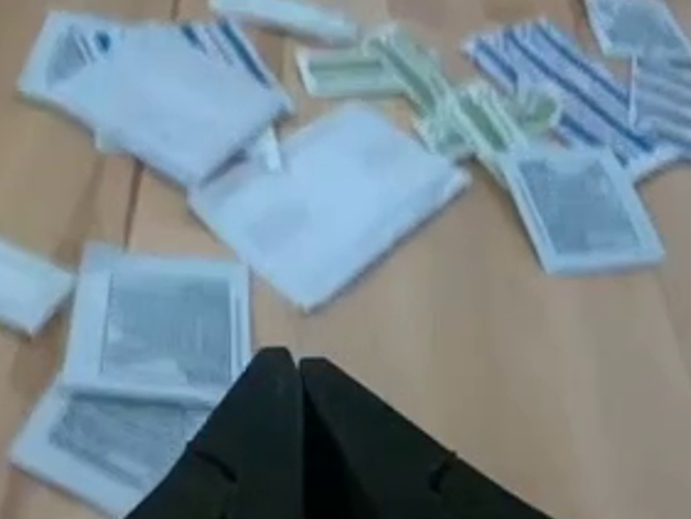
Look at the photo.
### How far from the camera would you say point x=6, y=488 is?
Approximately 17.7 cm.

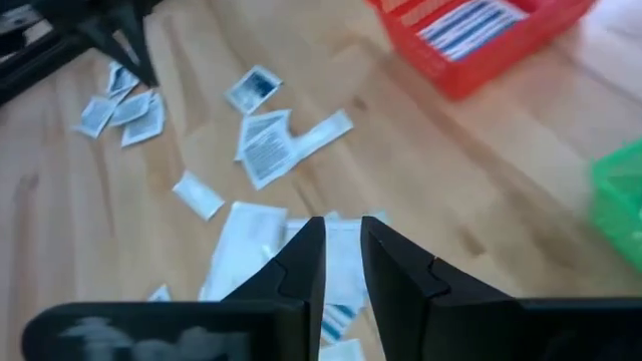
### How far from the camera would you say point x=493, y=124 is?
Approximately 24.0 cm.

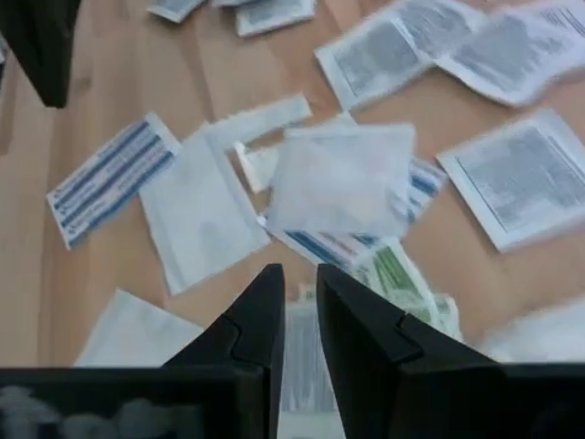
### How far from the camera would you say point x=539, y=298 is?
Approximately 14.3 cm.

